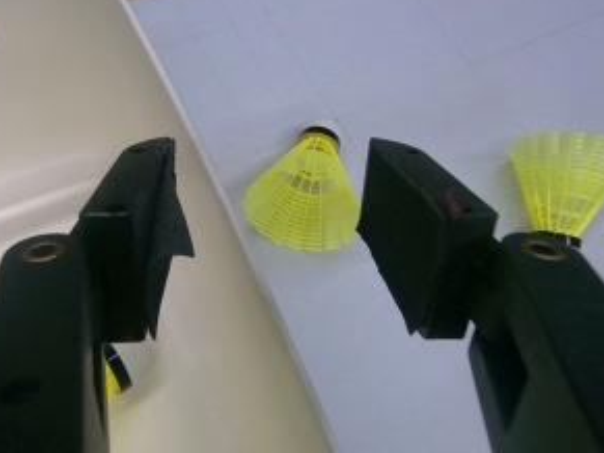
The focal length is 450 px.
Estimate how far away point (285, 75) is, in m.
0.32
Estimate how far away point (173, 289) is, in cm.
25.2
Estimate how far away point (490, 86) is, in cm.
33.2
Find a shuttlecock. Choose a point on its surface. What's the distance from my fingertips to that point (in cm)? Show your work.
Where the fingertips would meet: pixel (267, 184), depth ~ 10.8 cm
Shuttlecock: pixel (299, 200), depth ~ 25.7 cm
Forward = object depth - fingertip depth = 25.7 - 10.8 = 14.9 cm
Right of the fingertips ~ 2.5 cm
Down from the fingertips ~ 0.3 cm
Straight-line distance = sqrt(forward**2 + right**2 + down**2) = sqrt(14.9**2 + 2.5**2 + 0.3**2) = 15.1 cm
